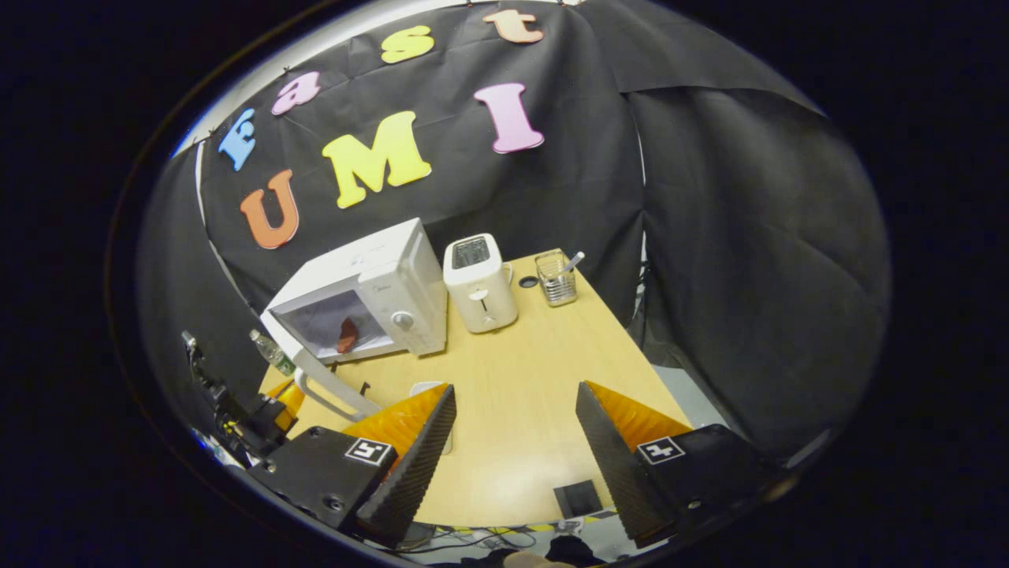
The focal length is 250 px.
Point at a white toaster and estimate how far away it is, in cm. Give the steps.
Location: (478, 278)
Endpoints: (449, 292), (511, 274)
Span in pixels = √((511 − 449)² + (292 − 274)²) = 65 px
Physical span ≈ 13.8 cm
Depth = focal length × physical span ÷ span in pixels = 250 × 13.8 ÷ 65 = 53.1 cm
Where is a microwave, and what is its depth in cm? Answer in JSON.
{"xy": [373, 285], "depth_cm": 41.1}
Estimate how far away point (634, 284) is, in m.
1.162
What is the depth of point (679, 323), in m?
0.976
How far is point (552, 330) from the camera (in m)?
0.547
